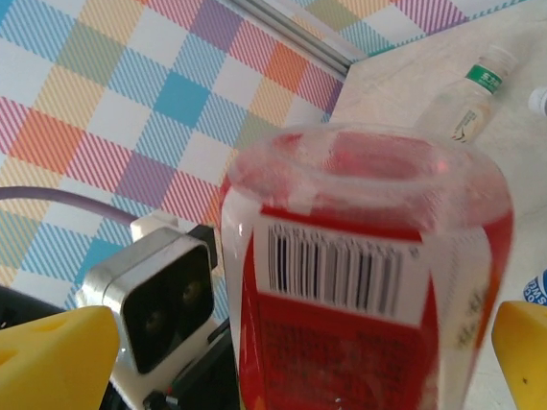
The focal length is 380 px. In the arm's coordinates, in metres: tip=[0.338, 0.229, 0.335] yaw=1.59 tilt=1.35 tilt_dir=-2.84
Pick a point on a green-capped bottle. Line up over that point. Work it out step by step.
Green-capped bottle: pixel (470, 103)
Going straight down, the gripper lands: right of the image
Error right in the image ≈ -0.014 m
Error up in the image ≈ 0.348 m
Image right, in the arm's axes = (cos(yaw), sin(yaw)) = (cos(1.59), sin(1.59)) = (-0.019, 1.000)
Image up, in the arm's axes = (-sin(yaw), cos(yaw)) = (-1.000, -0.019)
Move = error right * image right + error up * image up = -0.014 * (-0.019, 1.000) + 0.348 * (-1.000, -0.019) = (-0.348, -0.021) m
Goal = tip + move = (0.338, 0.229) + (-0.348, -0.021) = (-0.010, 0.208) m
Length of the move = sqrt((-0.348)^2 + (-0.021)^2) = 0.349 m
Lined up before moving (within 0.02 m)? 0.349 >= 0.02, so no
